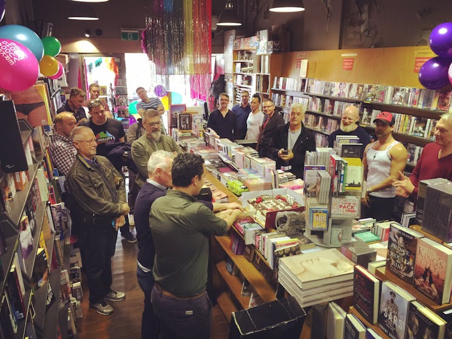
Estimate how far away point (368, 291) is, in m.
1.716
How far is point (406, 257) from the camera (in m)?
1.675
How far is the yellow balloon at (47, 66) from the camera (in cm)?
460.9
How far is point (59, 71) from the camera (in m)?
5.217
